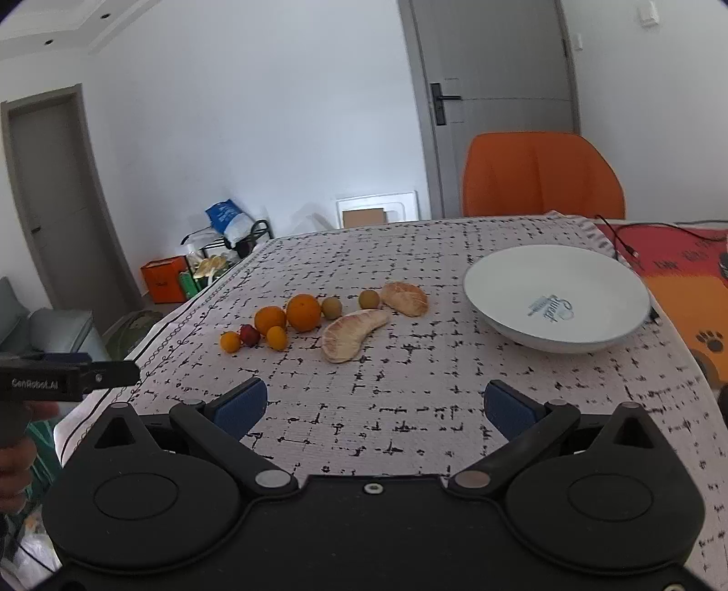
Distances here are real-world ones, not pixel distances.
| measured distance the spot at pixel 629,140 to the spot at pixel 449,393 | 139.2cm. |
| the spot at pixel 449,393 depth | 26.7cm. |
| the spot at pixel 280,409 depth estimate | 28.1cm. |
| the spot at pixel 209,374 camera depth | 33.9cm. |
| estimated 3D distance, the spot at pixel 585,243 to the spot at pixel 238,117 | 201.7cm. |
